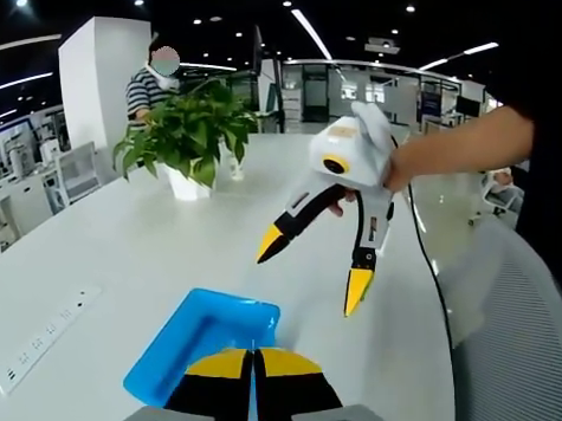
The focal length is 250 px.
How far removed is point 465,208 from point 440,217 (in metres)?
0.647

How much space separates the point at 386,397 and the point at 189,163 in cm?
60.9

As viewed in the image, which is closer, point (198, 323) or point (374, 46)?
point (198, 323)

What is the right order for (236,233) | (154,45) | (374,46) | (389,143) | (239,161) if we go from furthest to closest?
(374,46)
(154,45)
(239,161)
(236,233)
(389,143)

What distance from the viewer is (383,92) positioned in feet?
17.751

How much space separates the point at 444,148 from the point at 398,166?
6.7 cm

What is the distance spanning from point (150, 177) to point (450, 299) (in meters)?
1.090

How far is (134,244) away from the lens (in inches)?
19.42

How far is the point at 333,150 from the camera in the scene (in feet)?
0.726

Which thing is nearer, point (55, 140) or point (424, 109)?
point (55, 140)

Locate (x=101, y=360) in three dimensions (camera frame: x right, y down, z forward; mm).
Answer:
(-241, 200, 227)

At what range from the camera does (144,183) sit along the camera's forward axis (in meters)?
0.891

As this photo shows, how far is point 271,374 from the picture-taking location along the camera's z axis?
0.251 ft

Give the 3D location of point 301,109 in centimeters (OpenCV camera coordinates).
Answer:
(56.6, -262.0, 610.5)

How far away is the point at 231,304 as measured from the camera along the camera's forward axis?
29.6 cm

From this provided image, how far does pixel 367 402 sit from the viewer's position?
0.669ft

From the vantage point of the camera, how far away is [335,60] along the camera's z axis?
5.397m

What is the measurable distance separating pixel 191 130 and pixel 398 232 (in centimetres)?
52.8

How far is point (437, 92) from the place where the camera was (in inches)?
190.36

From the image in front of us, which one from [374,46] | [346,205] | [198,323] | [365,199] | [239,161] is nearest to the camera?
[365,199]

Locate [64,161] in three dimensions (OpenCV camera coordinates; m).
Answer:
(-1.930, -0.519, 1.610)

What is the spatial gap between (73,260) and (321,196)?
558mm

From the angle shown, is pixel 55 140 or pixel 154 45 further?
pixel 55 140
